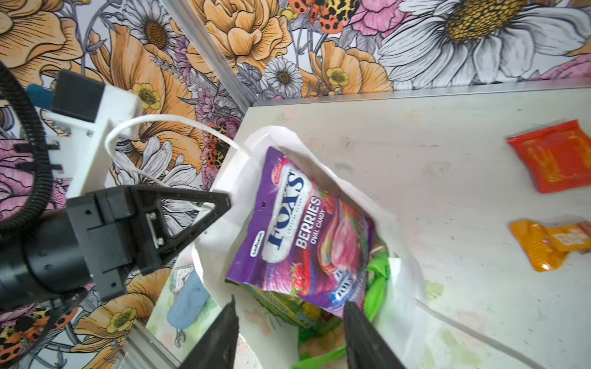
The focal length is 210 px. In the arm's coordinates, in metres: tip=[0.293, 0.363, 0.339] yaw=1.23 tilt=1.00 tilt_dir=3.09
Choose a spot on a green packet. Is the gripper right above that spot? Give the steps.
Green packet: pixel (377, 280)
Going straight down, the gripper lands at: (365, 309)
Error right in the picture ≈ 0.034 m
Error up in the picture ≈ 0.026 m
Picture right, in the arm's axes = (cos(yaw), sin(yaw)) = (cos(1.23), sin(1.23)) = (0.334, 0.942)
Picture up, in the arm's axes = (-sin(yaw), cos(yaw)) = (-0.942, 0.334)
Move = error right * picture right + error up * picture up = 0.034 * (0.334, 0.942) + 0.026 * (-0.942, 0.334) = (-0.013, 0.041) m
New position = tip + move = (0.293, 0.363) + (-0.013, 0.041) = (0.280, 0.404) m
Length of the move = sqrt((-0.013)^2 + 0.041^2) = 0.043 m
Lined up (within 0.02 m)? 0.043 >= 0.02, so no
